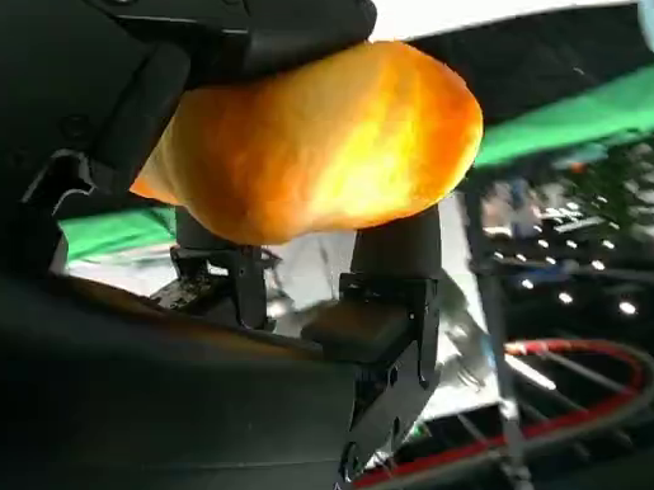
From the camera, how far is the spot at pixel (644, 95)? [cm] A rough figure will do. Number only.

77

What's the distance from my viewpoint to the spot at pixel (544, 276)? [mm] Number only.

5135

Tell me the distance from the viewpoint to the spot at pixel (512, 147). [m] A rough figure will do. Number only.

0.82

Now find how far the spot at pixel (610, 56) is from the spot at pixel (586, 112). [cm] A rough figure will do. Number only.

9

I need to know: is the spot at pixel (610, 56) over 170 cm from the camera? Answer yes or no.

no

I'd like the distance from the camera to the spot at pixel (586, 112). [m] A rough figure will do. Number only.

0.78

